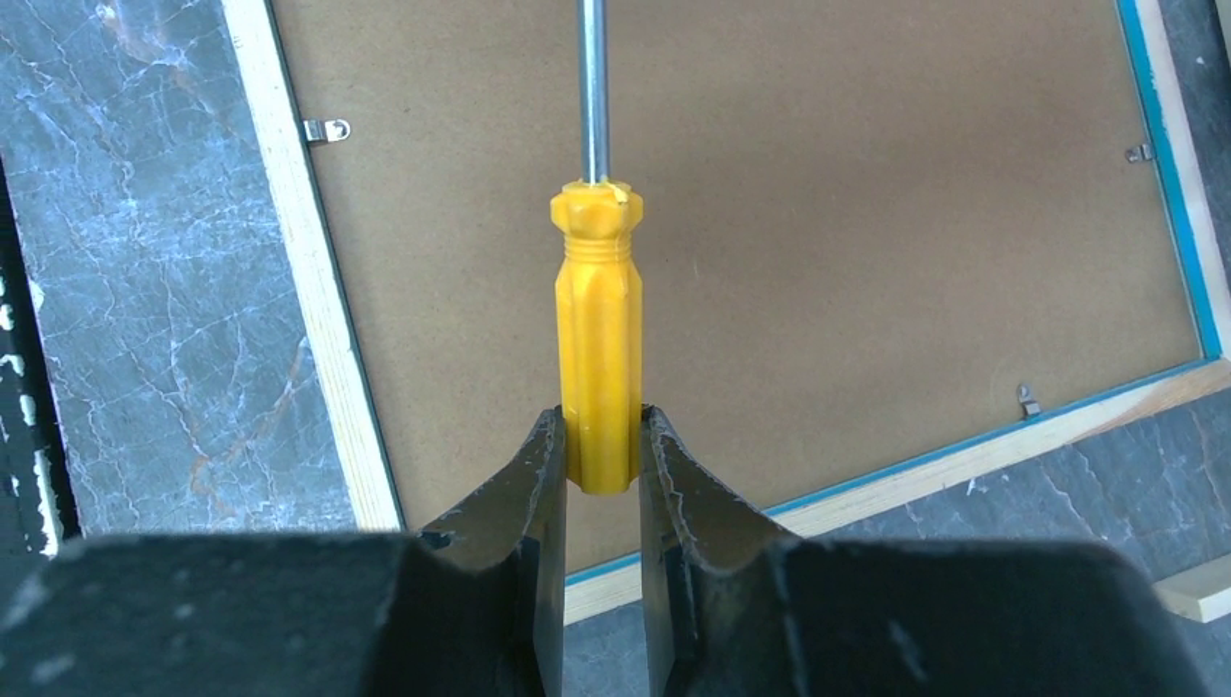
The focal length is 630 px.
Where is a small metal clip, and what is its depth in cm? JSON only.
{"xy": [322, 131], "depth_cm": 23.9}
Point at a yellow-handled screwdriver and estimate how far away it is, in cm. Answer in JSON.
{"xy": [595, 206], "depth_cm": 11.6}
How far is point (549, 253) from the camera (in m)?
0.256
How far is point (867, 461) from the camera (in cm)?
28.4
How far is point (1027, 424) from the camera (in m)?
0.296
